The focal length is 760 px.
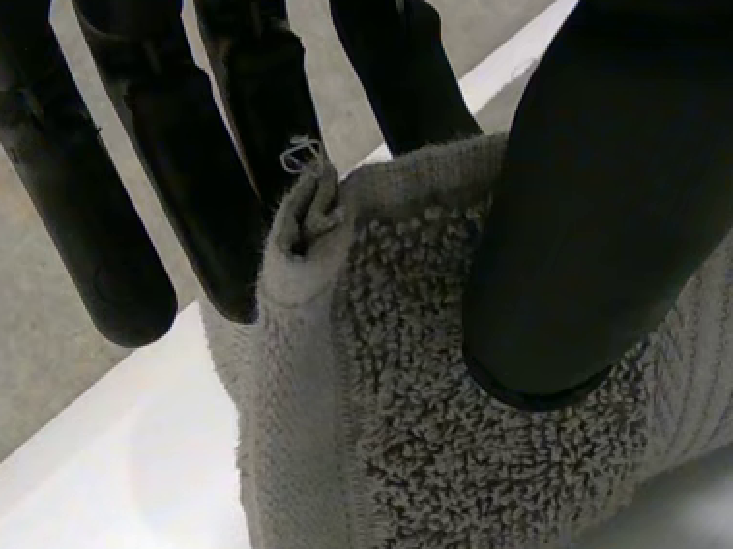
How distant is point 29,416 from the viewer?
60.7 centimetres

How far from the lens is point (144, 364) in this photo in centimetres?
56.4

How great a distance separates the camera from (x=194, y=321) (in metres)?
0.586

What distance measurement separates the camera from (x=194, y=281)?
645 millimetres

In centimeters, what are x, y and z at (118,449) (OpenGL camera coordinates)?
(-14.5, -10.2, -43.4)

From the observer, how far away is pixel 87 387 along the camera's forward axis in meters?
0.620

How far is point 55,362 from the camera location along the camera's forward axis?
612mm

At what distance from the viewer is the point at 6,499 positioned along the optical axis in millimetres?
489

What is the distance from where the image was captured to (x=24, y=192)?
59.2 cm

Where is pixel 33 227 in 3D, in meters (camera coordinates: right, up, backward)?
(-0.262, 0.037, -0.597)

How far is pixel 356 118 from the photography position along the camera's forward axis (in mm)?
685
